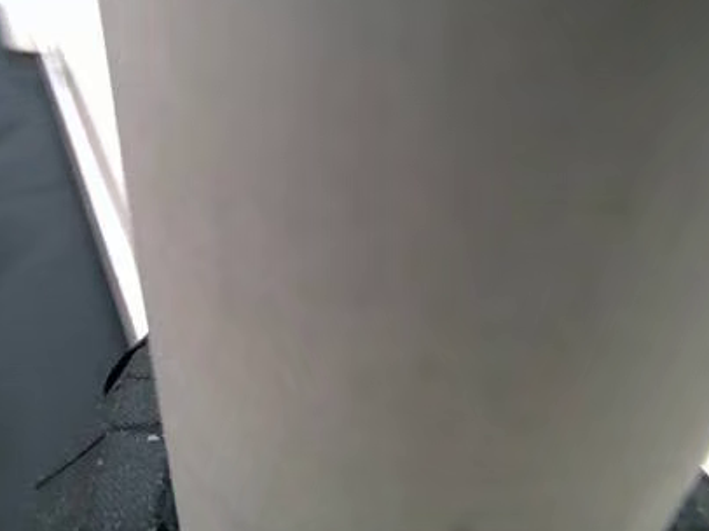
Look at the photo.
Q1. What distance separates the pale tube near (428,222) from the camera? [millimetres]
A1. 41 millimetres

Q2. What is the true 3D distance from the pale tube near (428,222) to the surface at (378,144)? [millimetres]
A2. 5 millimetres

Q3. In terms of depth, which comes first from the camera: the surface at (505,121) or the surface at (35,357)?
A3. the surface at (505,121)

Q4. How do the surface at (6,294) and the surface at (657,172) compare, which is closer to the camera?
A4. the surface at (657,172)

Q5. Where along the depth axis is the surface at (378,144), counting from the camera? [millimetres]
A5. 39 millimetres

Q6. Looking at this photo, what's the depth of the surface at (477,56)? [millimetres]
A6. 37 millimetres

